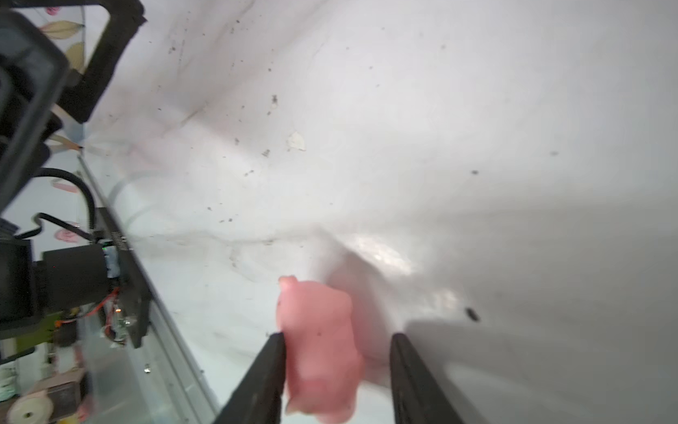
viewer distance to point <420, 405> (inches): 3
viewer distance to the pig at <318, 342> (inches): 4
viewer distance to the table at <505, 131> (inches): 3
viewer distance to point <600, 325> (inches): 3
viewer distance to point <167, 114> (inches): 8
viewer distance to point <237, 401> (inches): 3
